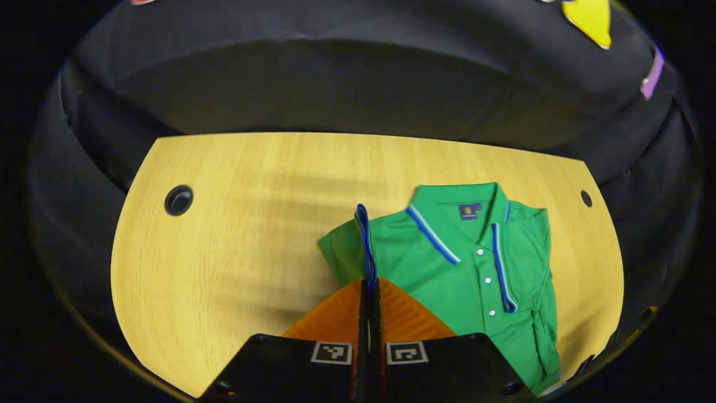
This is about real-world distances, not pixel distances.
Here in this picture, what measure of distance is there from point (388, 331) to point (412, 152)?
296mm

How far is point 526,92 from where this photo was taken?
0.235m

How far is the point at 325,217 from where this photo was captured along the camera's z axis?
26.2 centimetres

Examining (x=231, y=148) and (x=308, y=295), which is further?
(x=231, y=148)

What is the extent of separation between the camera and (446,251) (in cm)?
24.7

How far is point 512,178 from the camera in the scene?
31.6 cm

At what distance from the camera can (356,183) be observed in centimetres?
29.1

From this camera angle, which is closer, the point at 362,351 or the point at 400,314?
the point at 362,351

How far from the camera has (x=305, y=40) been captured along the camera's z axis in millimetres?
188

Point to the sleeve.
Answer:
[364, 242]

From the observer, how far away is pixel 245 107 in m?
0.274

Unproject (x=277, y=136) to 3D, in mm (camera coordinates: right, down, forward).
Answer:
(-127, -113, 324)

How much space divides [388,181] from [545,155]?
0.399 metres

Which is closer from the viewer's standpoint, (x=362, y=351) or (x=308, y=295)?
(x=362, y=351)

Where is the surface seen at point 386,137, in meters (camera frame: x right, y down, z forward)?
(0.044, -0.115, 0.341)

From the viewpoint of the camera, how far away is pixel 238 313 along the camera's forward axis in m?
0.192

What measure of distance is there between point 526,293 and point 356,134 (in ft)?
1.195

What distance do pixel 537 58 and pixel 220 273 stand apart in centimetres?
51.1
